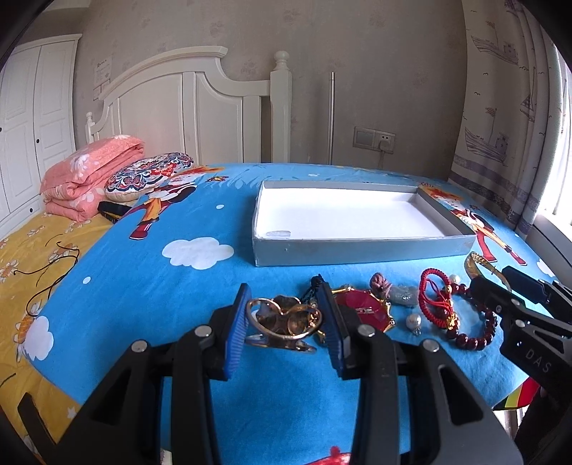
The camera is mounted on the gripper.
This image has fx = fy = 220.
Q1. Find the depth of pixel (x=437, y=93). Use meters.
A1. 0.605

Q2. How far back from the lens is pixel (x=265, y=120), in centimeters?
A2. 82.3

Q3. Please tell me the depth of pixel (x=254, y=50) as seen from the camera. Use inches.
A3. 27.3

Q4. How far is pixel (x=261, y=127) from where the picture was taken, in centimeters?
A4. 83.5

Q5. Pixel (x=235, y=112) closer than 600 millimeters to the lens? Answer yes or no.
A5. no

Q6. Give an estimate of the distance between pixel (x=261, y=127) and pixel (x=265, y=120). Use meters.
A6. 0.036

